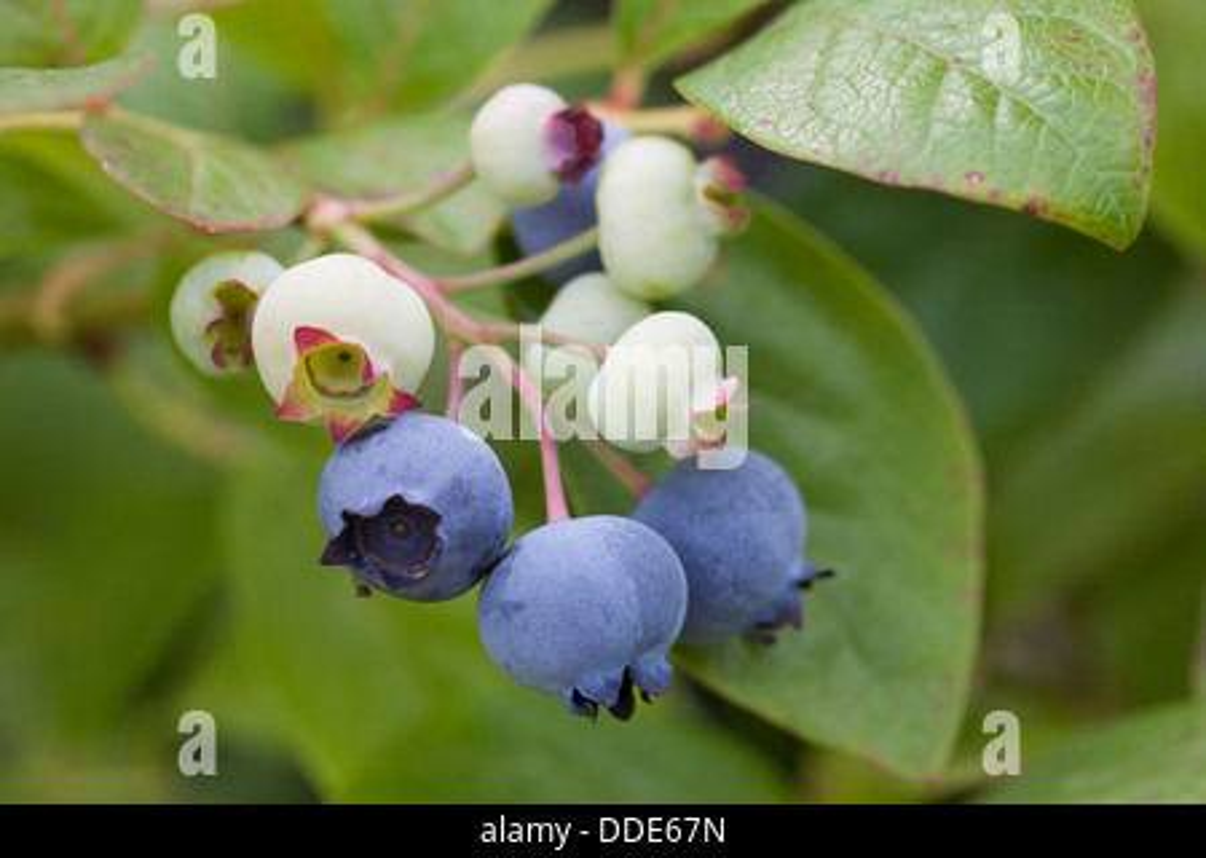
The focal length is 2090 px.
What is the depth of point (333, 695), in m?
0.215
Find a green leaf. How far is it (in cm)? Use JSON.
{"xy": [856, 502], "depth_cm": 17.3}
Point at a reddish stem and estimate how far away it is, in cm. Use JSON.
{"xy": [548, 443], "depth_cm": 14.1}
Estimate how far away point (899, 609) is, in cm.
17.0
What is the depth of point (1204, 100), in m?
0.203
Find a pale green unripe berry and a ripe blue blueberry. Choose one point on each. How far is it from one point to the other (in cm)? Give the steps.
Pale green unripe berry: at (341, 341), depth ≈ 13.2 cm
Ripe blue blueberry: at (585, 612), depth ≈ 13.2 cm
Gap in the image plane ≈ 2.3 cm
Depth gap = 13.2 − 13.2 = 0.0 cm
Distance = √(gap in the image plane² + depth gap²) = √(2.3² + 0.0²) = 2.3 cm
